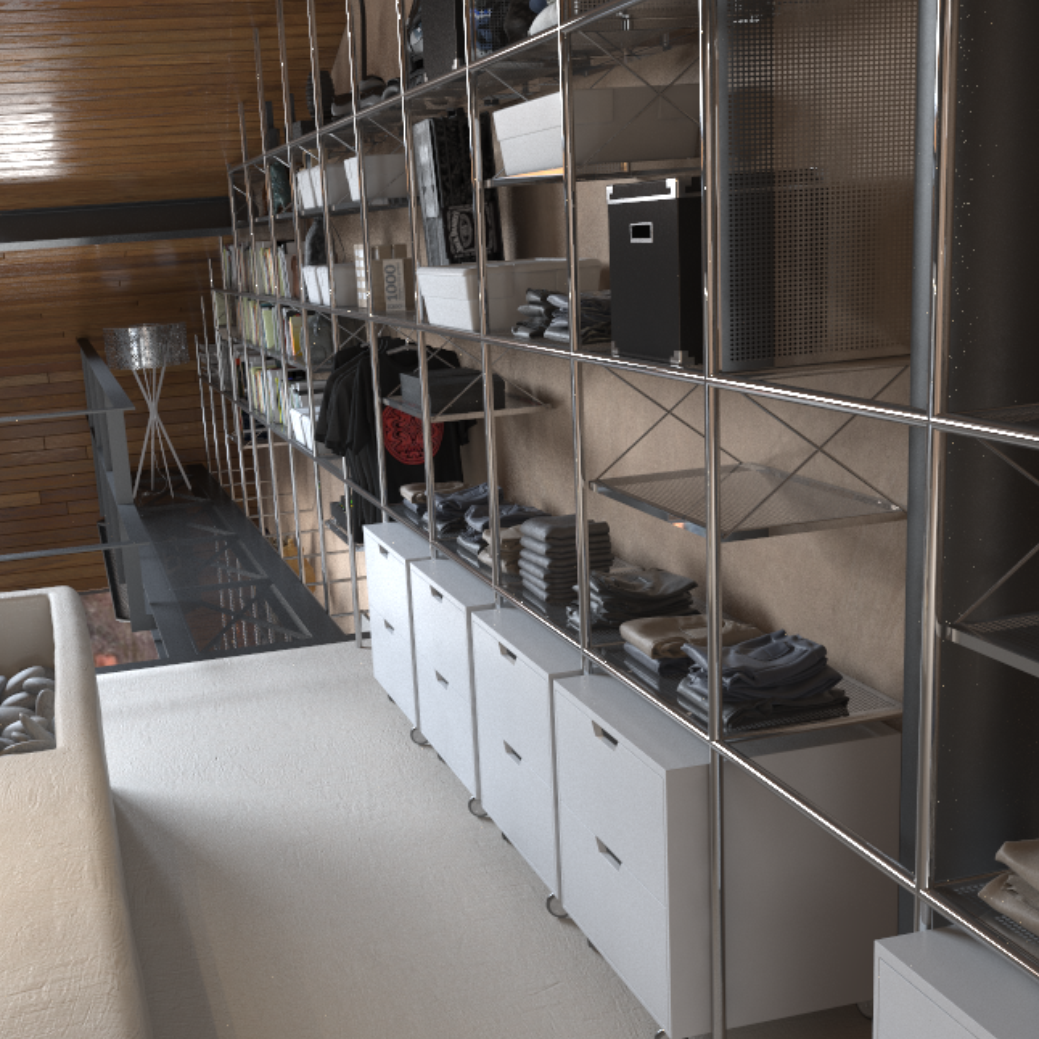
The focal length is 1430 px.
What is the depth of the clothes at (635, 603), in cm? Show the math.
Opposite edges: (590, 605), (692, 603)
True span ≈ 21.4 cm
Apparent span = √((692 − 590)² + (605 − 603)²) = 102 px
Distance = focal length × true span ÷ apparent span = 1430 × 21.4 ÷ 102 = 300.0 cm
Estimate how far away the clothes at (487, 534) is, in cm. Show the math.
Opposite edges: (463, 534), (521, 530)
True span ≈ 15.3 cm
Apparent span = √((521 − 463)² + (534 − 530)²) = 58 px
Distance = focal length × true span ÷ apparent span = 1430 × 15.3 ÷ 58 = 377.2 cm
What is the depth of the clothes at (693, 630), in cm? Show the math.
Opposite edges: (622, 639), (760, 632)
True span ≈ 25.9 cm
Apparent span = √((760 − 622)² + (639 − 632)²) = 138 px
Distance = focal length × true span ÷ apparent span = 1430 × 25.9 ÷ 138 = 268.4 cm
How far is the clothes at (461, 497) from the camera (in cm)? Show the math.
Opposite edges: (438, 503), (488, 490)
True span ≈ 14.8 cm
Apparent span = √((488 − 438)² + (503 − 490)²) = 52 px
Distance = focal length × true span ÷ apparent span = 1430 × 14.8 ÷ 52 = 407.0 cm
